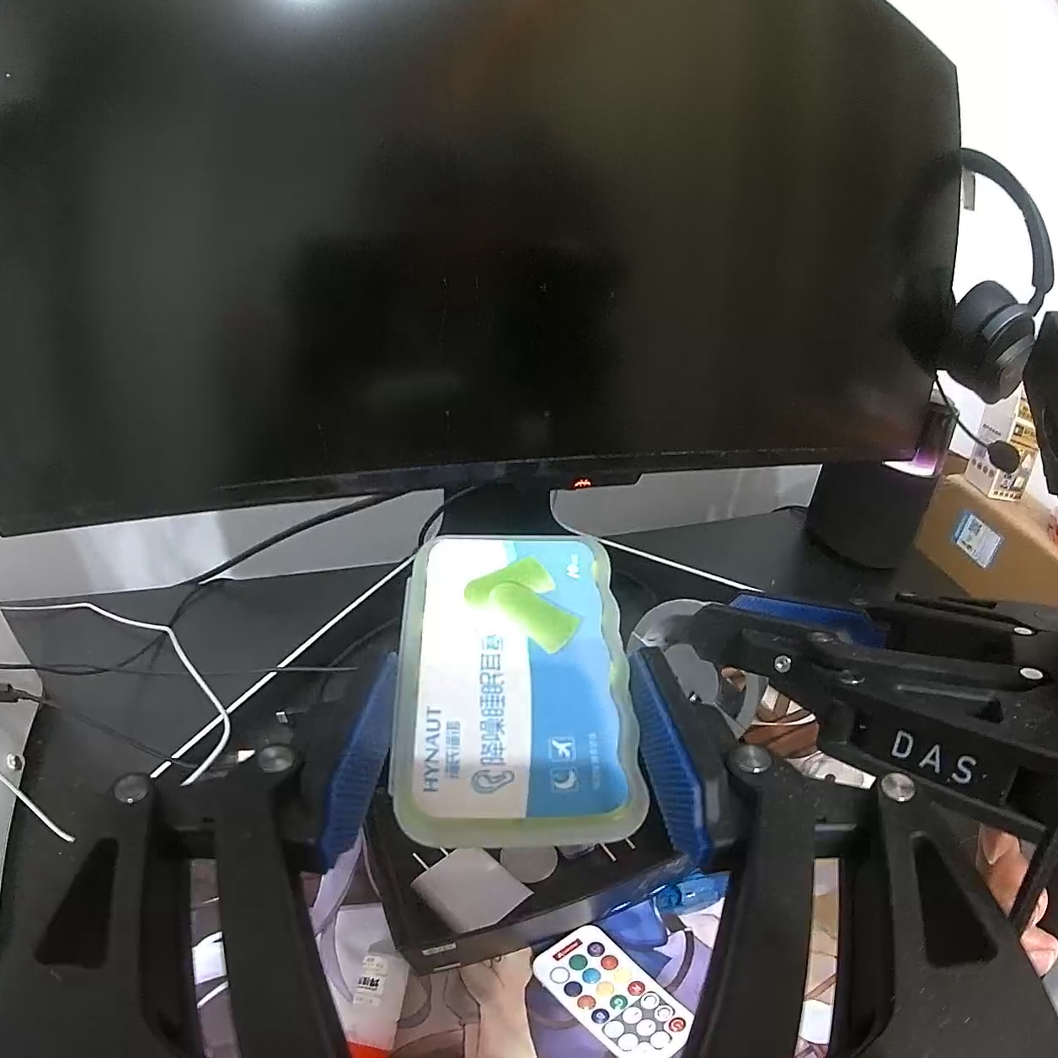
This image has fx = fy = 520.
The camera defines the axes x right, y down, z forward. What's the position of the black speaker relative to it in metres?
(0.368, -0.011, 0.448)
